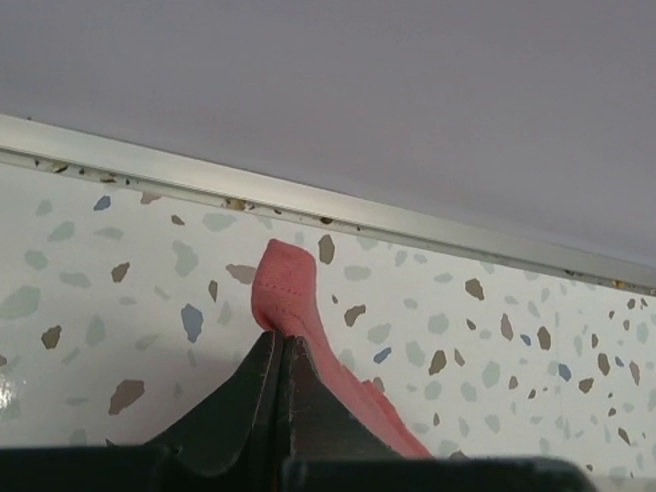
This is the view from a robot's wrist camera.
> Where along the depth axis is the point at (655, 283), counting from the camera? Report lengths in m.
About 0.516 metres from the camera.
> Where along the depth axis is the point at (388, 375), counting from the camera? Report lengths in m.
About 0.348 metres from the camera.
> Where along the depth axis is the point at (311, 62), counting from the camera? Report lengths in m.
About 0.242 metres from the camera.
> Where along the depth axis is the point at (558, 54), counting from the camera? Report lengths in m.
About 0.229 metres from the camera.
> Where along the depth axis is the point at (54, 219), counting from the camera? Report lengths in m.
About 0.278 metres from the camera.
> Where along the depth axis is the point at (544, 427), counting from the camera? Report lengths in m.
About 0.399 metres from the camera.
